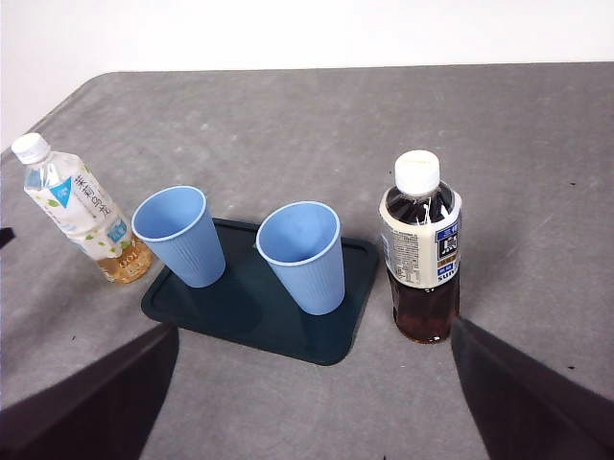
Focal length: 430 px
In the depth comparison of the dark bottle at (423, 249) and the pale bottle at (82, 216), the closer one is the dark bottle.
At full length, the pale bottle at (82, 216) measures close to 21.2 centimetres.
The span of the dark bottle at (423, 249) from edge to edge is 5.8 centimetres.
